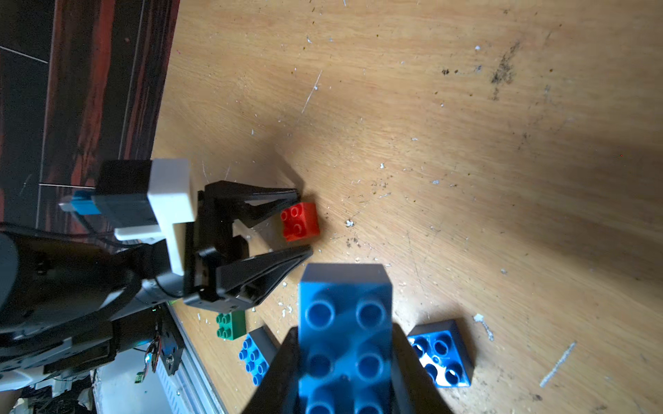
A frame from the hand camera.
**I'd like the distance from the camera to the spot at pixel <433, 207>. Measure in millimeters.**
172mm, roughly.

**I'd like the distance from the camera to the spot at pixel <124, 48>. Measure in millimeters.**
489mm, roughly.

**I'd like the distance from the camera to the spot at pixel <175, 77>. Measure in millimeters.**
477mm, roughly.

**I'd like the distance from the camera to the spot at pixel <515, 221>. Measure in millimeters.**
143mm, roughly.

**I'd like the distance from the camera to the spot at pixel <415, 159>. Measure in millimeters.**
180mm, roughly.

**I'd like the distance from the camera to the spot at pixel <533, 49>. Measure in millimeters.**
140mm, roughly.

